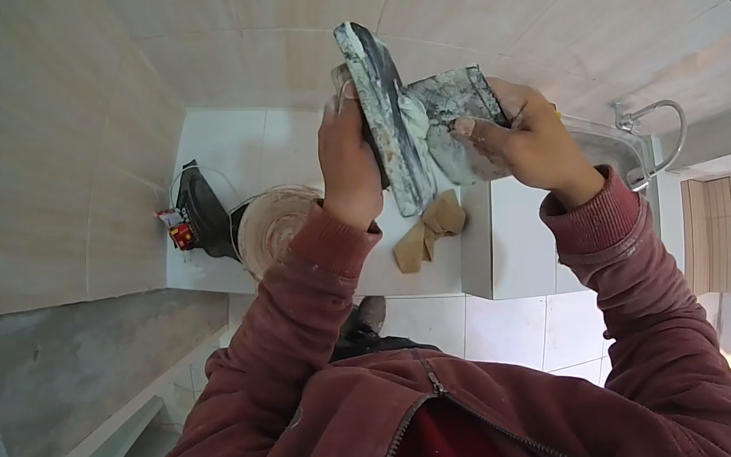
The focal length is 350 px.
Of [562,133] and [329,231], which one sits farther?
[329,231]

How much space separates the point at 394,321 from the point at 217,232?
107.1 centimetres

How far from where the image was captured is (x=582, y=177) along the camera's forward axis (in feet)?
0.728

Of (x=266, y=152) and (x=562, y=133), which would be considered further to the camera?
(x=266, y=152)

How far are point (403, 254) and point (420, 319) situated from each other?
841mm

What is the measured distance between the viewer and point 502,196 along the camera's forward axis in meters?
0.753

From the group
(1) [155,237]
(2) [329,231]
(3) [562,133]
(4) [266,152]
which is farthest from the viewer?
(4) [266,152]

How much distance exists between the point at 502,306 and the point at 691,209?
1.472m

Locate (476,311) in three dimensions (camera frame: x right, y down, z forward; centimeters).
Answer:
(56.1, 43.7, 169.5)

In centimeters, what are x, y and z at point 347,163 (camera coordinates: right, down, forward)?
(-1.4, -4.8, 25.7)

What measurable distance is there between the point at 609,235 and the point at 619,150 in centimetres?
99.8

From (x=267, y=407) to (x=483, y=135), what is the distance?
26.7 centimetres

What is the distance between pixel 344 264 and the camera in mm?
283

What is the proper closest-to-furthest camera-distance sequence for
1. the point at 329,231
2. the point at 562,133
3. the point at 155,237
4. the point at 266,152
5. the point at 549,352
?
1. the point at 562,133
2. the point at 329,231
3. the point at 155,237
4. the point at 266,152
5. the point at 549,352

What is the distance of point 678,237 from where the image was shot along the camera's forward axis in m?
0.849

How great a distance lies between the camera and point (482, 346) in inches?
67.07

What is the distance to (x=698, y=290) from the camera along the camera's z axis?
1466 mm

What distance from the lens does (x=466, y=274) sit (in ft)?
2.993

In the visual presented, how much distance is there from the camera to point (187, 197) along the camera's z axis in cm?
81.6

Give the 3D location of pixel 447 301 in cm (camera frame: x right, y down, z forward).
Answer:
(39.5, 36.2, 164.0)

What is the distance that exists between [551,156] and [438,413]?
8.31 inches

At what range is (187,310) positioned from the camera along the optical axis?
1.011 metres
